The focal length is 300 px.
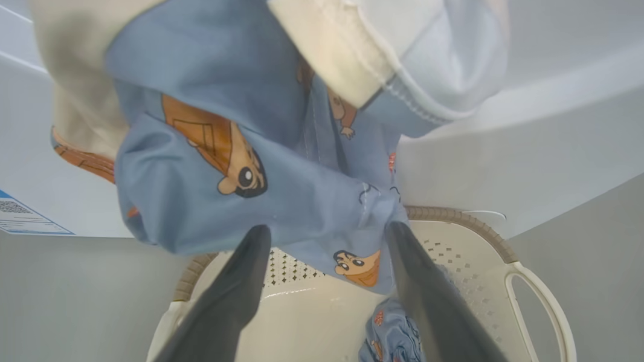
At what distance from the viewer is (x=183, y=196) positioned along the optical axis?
0.100 metres

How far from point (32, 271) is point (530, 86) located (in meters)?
0.467

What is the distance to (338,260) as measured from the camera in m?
0.184

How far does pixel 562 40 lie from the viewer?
0.432 feet

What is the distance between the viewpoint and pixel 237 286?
0.252ft

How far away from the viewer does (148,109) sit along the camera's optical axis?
90mm

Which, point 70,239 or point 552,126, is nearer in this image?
point 552,126

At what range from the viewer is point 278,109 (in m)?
0.099

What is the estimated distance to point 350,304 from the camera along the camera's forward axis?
335mm

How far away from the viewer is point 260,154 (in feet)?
0.318

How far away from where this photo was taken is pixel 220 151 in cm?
9.7

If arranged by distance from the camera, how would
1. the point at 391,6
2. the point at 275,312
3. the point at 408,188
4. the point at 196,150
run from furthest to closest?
the point at 275,312, the point at 408,188, the point at 196,150, the point at 391,6

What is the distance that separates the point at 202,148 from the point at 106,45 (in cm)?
3.6

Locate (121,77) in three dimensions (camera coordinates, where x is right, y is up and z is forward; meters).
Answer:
(-0.053, 0.027, 0.080)

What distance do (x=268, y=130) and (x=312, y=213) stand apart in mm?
31

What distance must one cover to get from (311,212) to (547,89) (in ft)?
0.482

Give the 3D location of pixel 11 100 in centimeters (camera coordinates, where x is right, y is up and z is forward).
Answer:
(-13.8, 3.6, 13.1)

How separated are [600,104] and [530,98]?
0.038m

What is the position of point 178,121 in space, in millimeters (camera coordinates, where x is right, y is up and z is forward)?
(-43, 18, 91)

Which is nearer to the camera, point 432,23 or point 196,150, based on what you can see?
point 432,23

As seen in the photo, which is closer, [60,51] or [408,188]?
[60,51]

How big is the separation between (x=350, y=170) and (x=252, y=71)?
51 mm

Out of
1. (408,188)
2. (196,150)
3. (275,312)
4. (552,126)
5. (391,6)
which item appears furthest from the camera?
(275,312)
